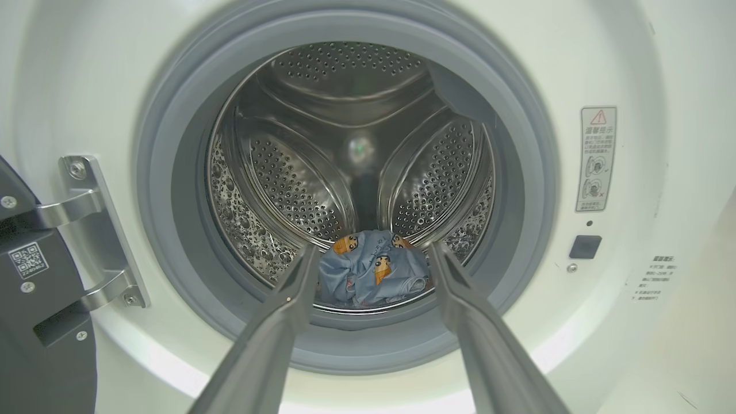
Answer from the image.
**Question:** Looking at the warning sticker at (599,115), how wide is it in metres? Roughly is fine.
**Answer:** 0.02 metres

